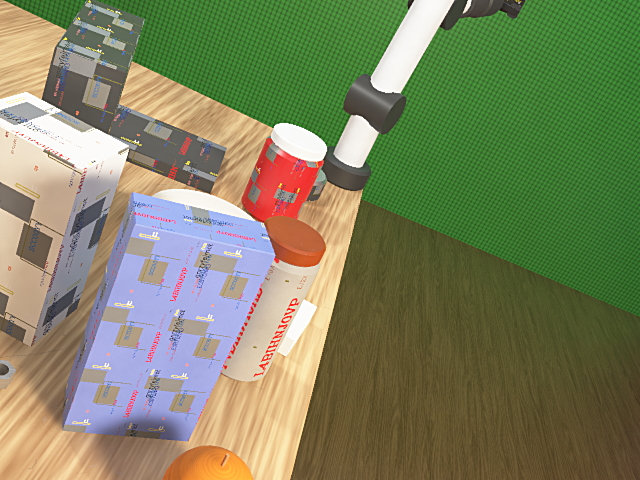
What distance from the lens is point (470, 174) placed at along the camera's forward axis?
135.75 inches

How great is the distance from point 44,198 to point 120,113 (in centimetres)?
47.5

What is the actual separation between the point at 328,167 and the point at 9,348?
2.075 feet

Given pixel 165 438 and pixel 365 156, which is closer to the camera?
pixel 165 438

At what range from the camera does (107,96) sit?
0.57 meters

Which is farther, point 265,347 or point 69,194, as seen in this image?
point 265,347

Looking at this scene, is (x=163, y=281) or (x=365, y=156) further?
(x=365, y=156)

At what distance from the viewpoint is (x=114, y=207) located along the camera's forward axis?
771 millimetres

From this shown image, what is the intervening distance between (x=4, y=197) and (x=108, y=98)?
12.4cm

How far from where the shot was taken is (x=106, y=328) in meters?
0.45

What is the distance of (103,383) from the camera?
0.48 metres

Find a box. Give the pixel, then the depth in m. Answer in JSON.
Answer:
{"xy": [164, 319], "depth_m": 0.462}

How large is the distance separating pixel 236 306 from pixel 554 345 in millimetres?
2822

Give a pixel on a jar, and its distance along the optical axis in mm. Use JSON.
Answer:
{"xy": [276, 297], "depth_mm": 568}

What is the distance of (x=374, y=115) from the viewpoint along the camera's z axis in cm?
104.1

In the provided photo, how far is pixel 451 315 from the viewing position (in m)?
2.88

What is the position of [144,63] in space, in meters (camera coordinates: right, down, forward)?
(-0.818, -0.823, 3.262)

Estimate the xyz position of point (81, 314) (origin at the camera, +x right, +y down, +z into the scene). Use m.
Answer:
(-0.206, 0.064, 0.605)

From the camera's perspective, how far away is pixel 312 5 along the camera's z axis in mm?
3112
